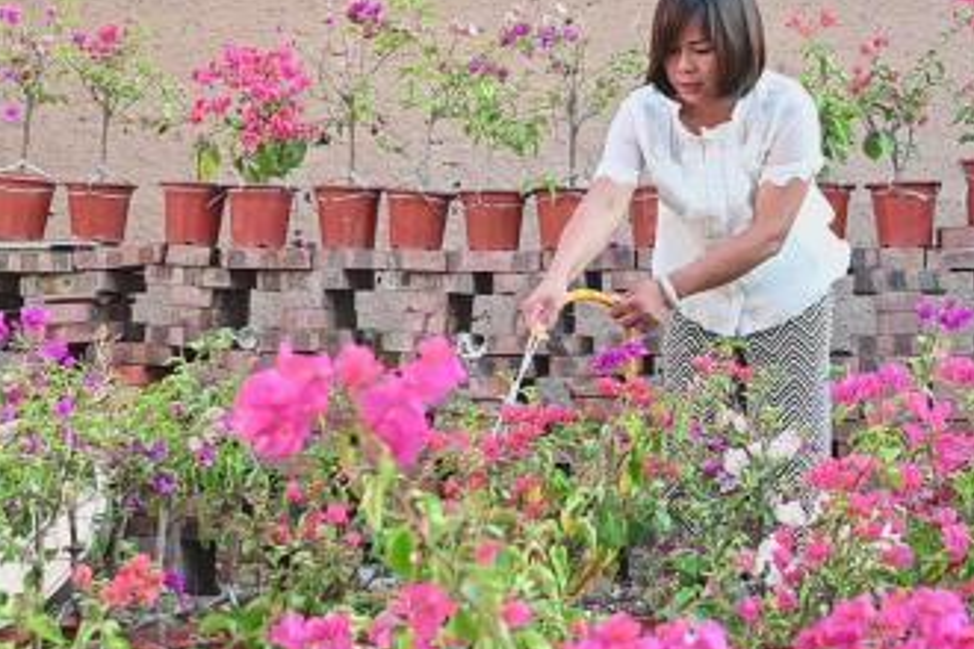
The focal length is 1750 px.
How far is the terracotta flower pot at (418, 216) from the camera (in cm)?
534.4
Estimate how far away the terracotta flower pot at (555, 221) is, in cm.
532.8
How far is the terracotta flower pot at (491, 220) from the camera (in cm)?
529.7
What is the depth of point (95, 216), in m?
5.707
